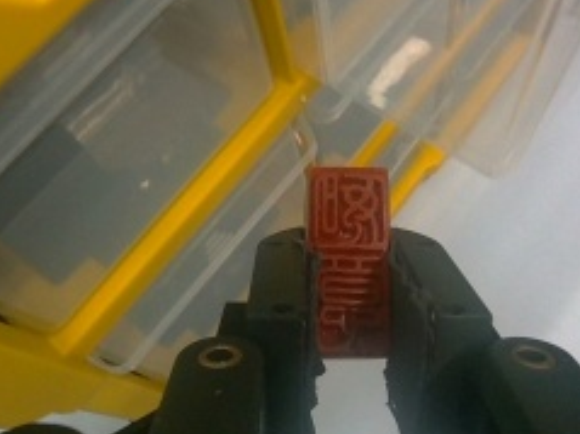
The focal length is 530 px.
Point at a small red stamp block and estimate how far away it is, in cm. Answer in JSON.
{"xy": [345, 258], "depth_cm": 10.6}
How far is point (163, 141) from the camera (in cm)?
15.6
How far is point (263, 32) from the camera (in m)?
0.162
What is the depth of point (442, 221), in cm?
38.7
